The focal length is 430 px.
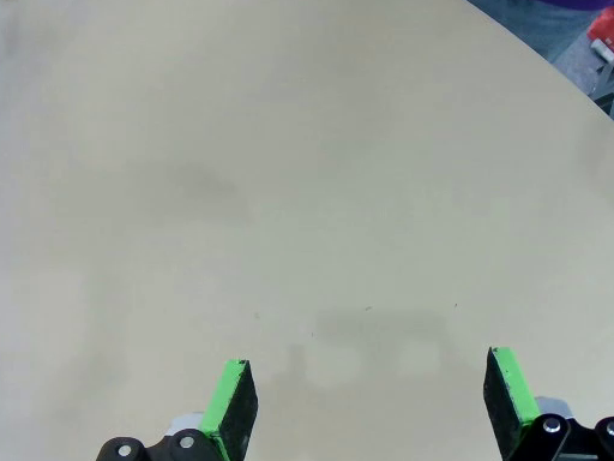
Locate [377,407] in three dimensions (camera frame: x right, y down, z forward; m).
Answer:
(0.045, 0.118, 0.267)

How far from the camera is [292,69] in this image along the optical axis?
11.98 inches

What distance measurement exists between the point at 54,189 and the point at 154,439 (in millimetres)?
193

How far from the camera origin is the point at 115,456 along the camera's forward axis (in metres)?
0.086

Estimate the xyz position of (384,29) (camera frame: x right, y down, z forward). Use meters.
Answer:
(0.059, -0.160, 0.313)

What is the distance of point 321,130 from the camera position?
0.297 metres

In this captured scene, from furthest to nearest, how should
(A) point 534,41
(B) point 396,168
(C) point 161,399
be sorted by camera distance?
(A) point 534,41 > (B) point 396,168 > (C) point 161,399

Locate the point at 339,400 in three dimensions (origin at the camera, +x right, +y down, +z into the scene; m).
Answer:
(0.020, 0.111, 0.267)

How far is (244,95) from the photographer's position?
300 mm

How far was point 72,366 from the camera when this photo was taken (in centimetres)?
26.4

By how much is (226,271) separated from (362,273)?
9.0 cm

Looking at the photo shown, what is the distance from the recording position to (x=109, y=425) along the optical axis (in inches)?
10.19

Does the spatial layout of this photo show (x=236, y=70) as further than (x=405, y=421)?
Yes

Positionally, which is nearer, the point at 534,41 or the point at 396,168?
the point at 396,168

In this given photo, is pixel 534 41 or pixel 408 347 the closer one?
pixel 408 347

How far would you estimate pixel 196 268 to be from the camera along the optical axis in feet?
0.916

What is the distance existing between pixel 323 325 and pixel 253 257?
0.208ft

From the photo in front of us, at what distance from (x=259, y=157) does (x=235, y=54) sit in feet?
0.284

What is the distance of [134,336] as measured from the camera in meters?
0.270

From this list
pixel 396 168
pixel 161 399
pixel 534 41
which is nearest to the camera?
pixel 161 399

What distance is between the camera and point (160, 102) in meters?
0.298

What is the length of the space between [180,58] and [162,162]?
85 mm

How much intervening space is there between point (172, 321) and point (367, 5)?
0.926 feet
